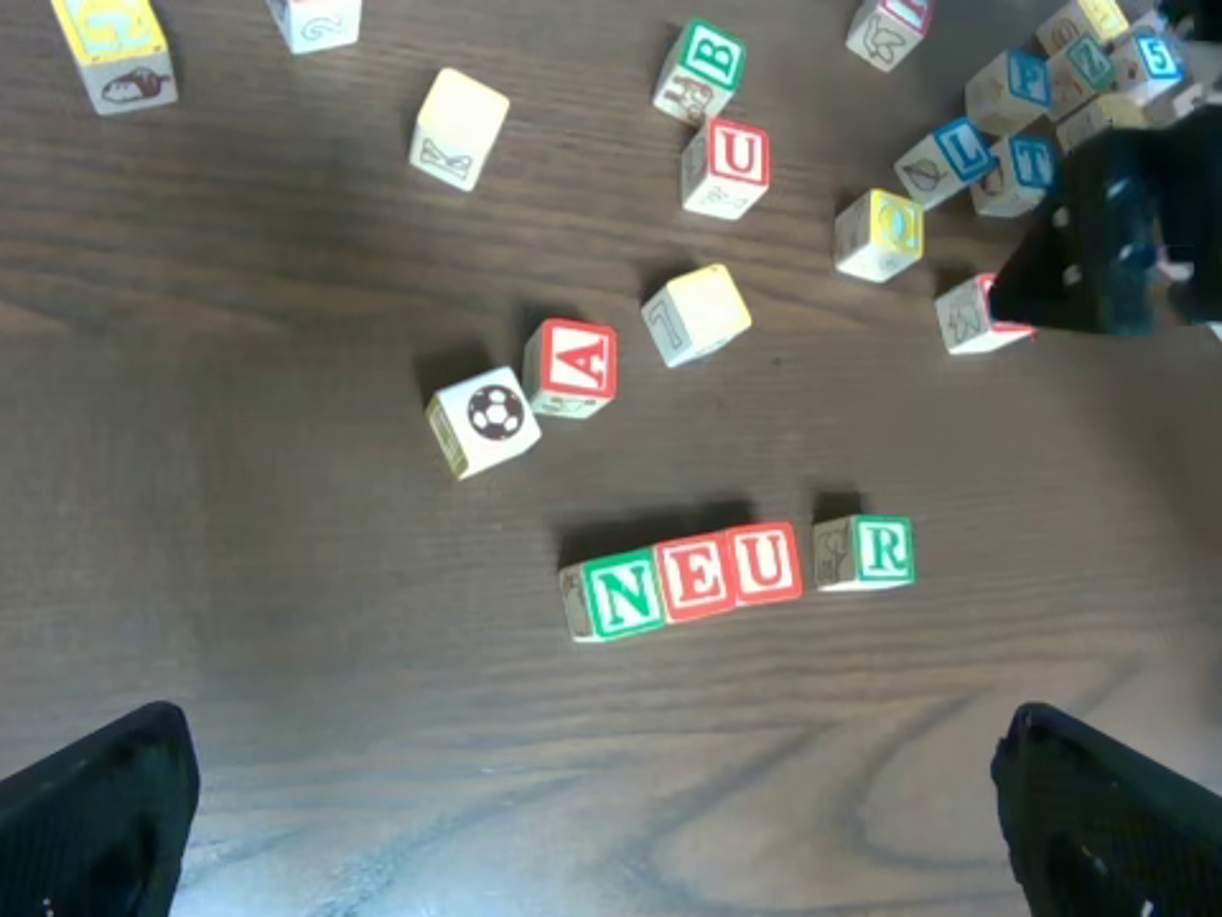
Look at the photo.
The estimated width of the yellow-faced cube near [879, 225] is 0.040 metres.
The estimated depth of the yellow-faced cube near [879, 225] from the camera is 0.384 metres.
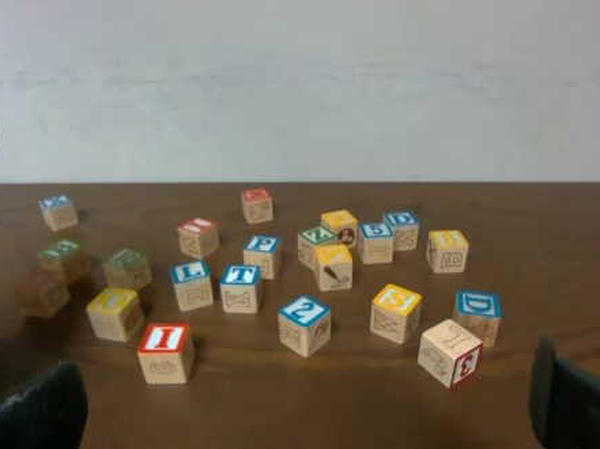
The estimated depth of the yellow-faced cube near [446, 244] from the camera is 0.419 metres.
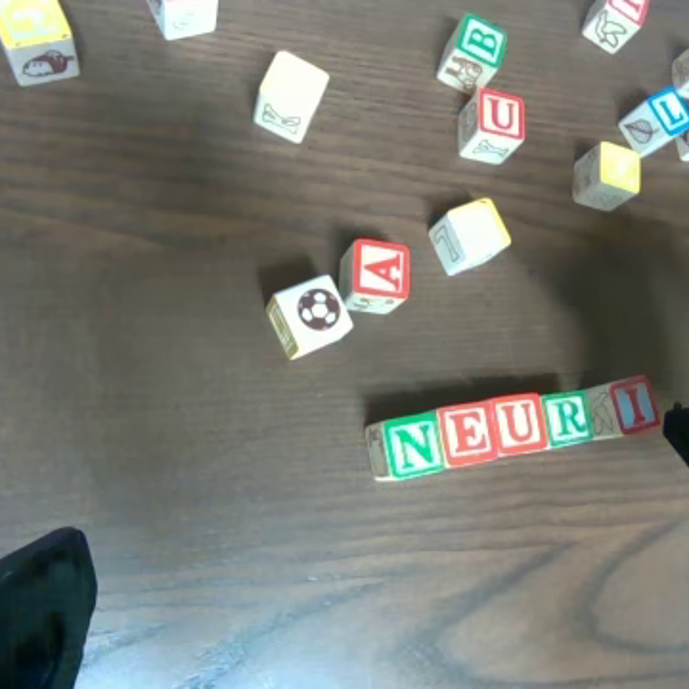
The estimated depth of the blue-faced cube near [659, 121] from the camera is 0.412 metres.
